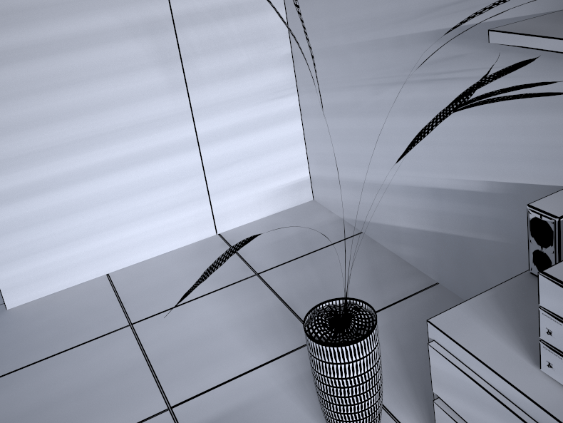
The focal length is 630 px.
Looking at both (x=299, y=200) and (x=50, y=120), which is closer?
(x=50, y=120)

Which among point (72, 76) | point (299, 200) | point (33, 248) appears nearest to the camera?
point (72, 76)

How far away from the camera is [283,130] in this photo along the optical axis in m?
3.45

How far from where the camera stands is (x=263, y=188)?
3516 mm

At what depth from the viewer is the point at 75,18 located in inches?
110

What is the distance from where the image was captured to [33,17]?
8.92ft

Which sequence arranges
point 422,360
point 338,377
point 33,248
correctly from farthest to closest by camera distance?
point 33,248
point 422,360
point 338,377

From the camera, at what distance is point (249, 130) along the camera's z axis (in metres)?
3.36

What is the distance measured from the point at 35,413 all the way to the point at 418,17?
6.59 feet

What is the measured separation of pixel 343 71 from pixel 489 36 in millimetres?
1356

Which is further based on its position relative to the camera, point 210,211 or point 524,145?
point 210,211

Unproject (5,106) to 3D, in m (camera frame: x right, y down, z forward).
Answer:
(-1.22, -0.47, 2.80)

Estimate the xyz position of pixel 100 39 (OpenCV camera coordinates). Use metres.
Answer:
(-0.84, -0.79, 2.87)

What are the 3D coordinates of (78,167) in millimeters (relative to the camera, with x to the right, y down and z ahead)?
(-963, -214, 3037)

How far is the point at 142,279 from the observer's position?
125 inches

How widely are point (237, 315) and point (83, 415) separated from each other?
0.70 meters

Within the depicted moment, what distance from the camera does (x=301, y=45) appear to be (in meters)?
3.18

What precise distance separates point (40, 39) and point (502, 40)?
208cm

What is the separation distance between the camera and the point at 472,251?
244 centimetres

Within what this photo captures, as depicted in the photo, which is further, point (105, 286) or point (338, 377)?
point (105, 286)

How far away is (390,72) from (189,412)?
1.49 meters

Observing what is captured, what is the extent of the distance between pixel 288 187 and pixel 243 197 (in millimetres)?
274

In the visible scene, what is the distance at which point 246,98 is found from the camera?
329 centimetres
